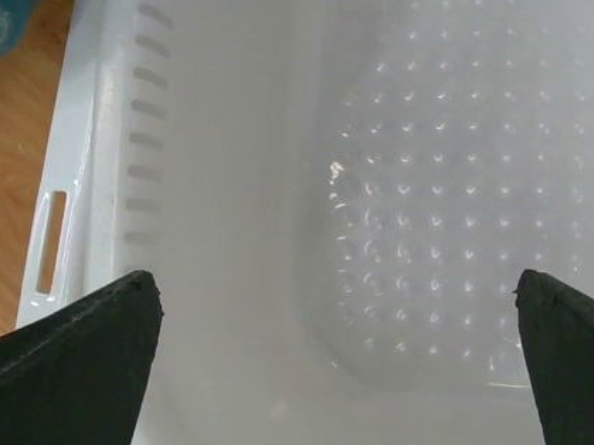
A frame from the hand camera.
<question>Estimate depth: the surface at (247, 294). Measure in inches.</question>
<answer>From the viewpoint of this photo, the surface at (247, 294) is 12.1 inches away.</answer>
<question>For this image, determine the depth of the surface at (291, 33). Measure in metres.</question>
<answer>The surface at (291, 33) lies at roughly 0.337 metres from the camera.</answer>
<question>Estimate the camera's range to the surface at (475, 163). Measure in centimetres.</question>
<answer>Looking through the camera, the surface at (475, 163) is about 32.7 centimetres away.</answer>
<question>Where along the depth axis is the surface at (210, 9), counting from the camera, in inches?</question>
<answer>From the viewpoint of this photo, the surface at (210, 9) is 10.3 inches away.</answer>
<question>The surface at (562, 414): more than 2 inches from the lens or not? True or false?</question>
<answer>true</answer>
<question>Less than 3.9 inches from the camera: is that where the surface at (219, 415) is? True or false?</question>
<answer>false</answer>
